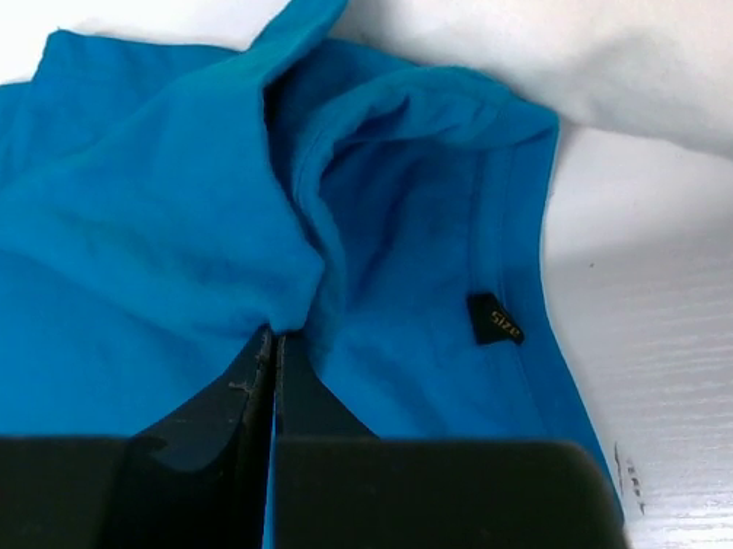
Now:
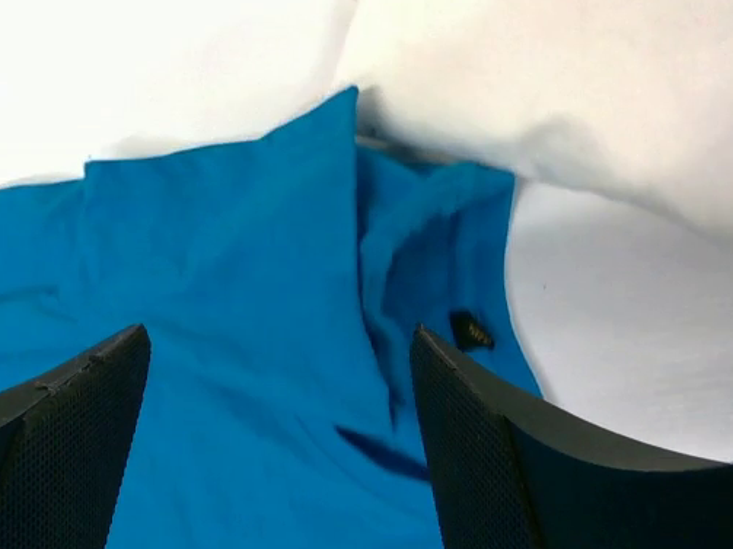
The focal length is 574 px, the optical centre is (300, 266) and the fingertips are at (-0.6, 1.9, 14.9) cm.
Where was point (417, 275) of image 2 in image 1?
[428, 242]
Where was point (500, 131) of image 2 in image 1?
[548, 54]
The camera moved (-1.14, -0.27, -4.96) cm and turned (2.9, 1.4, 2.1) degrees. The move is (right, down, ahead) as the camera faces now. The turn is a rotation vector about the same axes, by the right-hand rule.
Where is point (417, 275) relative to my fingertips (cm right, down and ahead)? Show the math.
In image 1: (428, 242)
Lens distortion: small
Without the rotation = (428, 242) rotated by (-2.9, -1.4, -2.1) degrees = (413, 267)
Parallax in y = 267 - 275 = -8 px, too small to triangulate
Depth: about 23.7 cm
Right of the camera = (x - centre x) * depth / focal length = (417 - 300) * 23.7 / 574 = 4.8 cm
Down from the camera = (y - centre y) * depth / focal length = (275 - 266) * 23.7 / 574 = 0.4 cm
From the fingertips = (right, down, depth) - fingertips = (4.8, 0.4, 23.7) - (-0.6, 1.9, 14.9) = (5.4, -1.5, 8.8) cm
Between the fingers? no
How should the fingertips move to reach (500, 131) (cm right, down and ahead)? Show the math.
In image 1: (548, 54)
Lens distortion: small
Without the rotation = (548, 54) rotated by (-2.9, -1.4, -2.1) degrees = (520, 80)
Parallax in y = 80 - 131 = -51 px
Pixels from centre = 80 - 266 = -186 px
Depth = (focal length * move down - pixels from centre * move ahead) / parallax = (574 * (-0.27) - (-186) * (-4.96)) / (-51) = (-154.98 - 922.56) / (-51) = -1077.54 / (-51) = 21.1 cm
Right of the camera = (x - centre x) * depth / focal length = (500 - 300) * 21.1 / 574 = 7.4 cm
Down from the camera = (y - centre y) * depth / focal length = (131 - 266) * 21.1 / 574 = -5.0 cm
From the fingertips = (right, down, depth) - fingertips = (7.4, -5.0, 21.1) - (-0.6, 1.9, 14.9) = (8.0, -6.9, 6.2) cm
Between the fingers? no
